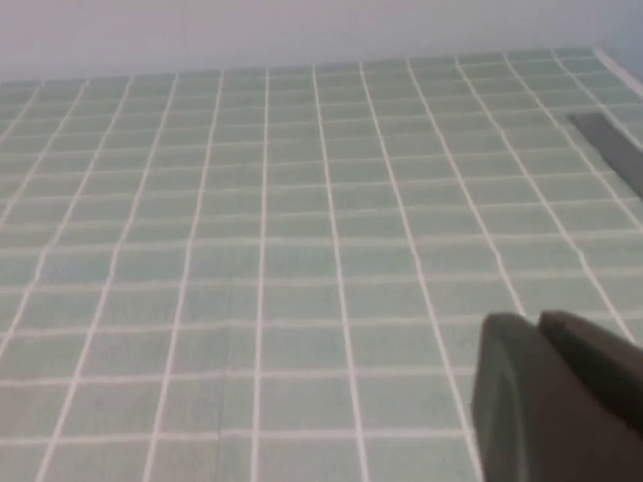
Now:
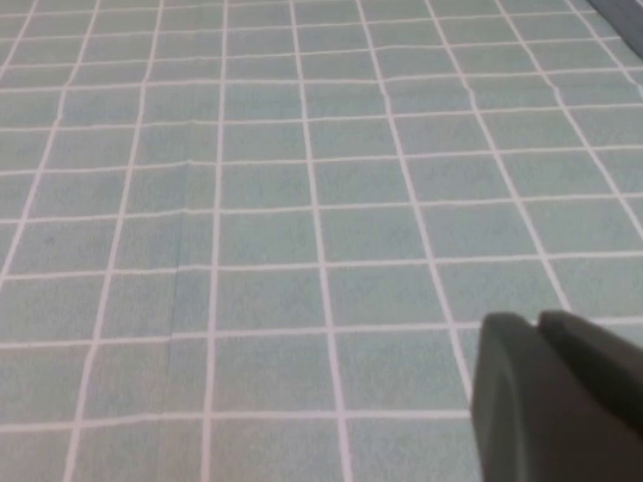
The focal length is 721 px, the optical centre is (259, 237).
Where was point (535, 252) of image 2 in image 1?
hidden
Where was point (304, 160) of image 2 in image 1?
[340, 322]
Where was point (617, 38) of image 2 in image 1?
[636, 199]
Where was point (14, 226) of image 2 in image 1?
[67, 386]
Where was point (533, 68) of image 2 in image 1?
[556, 230]
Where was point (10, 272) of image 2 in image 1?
[61, 435]
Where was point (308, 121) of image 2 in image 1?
[343, 282]
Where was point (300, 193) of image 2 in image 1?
[336, 355]
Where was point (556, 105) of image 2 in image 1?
[581, 269]
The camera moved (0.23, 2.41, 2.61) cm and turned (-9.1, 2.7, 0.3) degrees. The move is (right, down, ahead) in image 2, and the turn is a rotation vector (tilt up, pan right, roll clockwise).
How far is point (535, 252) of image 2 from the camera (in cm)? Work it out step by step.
Match in image 1: hidden, so can't triangulate
Estimated depth ≈ 33.2 cm
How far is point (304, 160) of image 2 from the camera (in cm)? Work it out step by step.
Match in image 1: (340, 322)
Lens distortion: small
Without the rotation = (340, 322) rotated by (9.1, -2.7, -0.3) degrees = (305, 207)
Parallax in y = 207 - 160 = 47 px
Pixels from centre = 207 - 237 = -30 px
Depth = (focal length · move down - pixels from centre · move ahead) / parallax = (721 · 2.41 - (-30) · 2.61) / 47 = (1737.61 - (-78.3)) / 47 = 1815.91 / 47 = 38.6 cm
